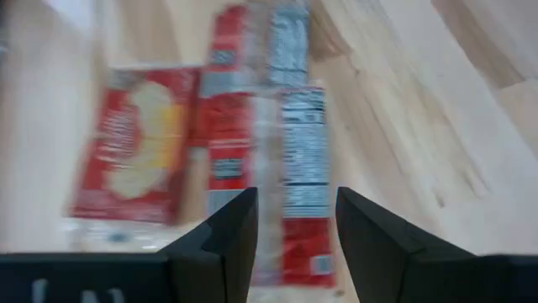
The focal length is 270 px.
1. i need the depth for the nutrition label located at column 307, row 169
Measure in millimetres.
217
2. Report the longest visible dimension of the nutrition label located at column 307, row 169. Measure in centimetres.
11.2
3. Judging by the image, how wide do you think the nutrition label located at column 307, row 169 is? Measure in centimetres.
3.5
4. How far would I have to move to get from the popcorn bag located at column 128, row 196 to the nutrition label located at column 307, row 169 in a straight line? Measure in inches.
6.4
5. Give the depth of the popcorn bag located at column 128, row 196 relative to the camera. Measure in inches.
9.7
